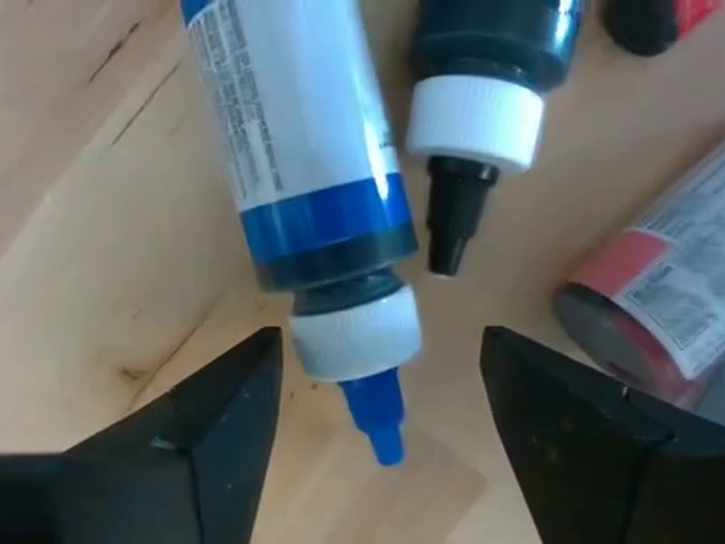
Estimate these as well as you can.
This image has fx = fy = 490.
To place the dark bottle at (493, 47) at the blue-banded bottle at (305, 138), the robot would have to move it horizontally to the left in the image.
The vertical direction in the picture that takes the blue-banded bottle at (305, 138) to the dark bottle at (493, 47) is up.
